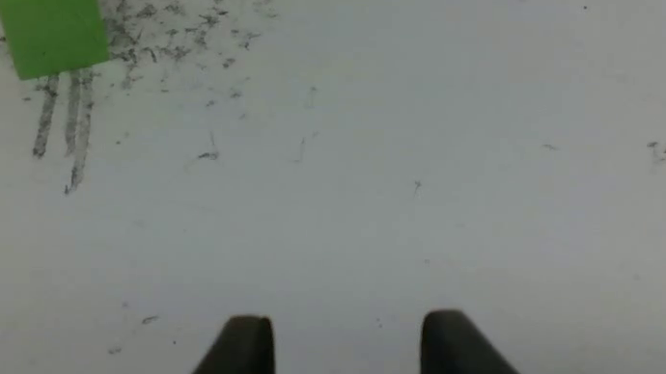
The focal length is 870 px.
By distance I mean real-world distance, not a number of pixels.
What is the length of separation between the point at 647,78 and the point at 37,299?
224 millimetres

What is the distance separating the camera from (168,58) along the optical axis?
12.64 inches

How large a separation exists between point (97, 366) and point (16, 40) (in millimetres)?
135

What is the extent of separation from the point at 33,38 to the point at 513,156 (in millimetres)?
174

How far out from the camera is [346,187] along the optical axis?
280 millimetres

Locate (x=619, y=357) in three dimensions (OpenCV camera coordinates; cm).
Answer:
(7.6, 4.5, 24.1)

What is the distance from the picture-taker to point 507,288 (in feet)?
0.837

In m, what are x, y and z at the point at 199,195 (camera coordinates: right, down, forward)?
(-0.042, 0.003, 0.274)

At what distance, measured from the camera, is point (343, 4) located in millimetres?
350

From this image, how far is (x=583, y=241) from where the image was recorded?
26.9 centimetres

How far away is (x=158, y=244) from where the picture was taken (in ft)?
0.851

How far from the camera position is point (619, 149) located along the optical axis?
29.7cm

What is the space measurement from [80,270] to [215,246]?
4.0 centimetres

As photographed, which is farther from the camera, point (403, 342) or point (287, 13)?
point (287, 13)

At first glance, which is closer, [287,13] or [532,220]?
[532,220]

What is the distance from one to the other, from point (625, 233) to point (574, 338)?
4.5 cm

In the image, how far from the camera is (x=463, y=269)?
25.9 cm

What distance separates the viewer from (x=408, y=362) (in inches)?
9.31

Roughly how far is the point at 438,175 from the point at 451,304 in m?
0.050

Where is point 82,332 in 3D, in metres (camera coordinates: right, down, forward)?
(-0.068, 0.040, 0.237)
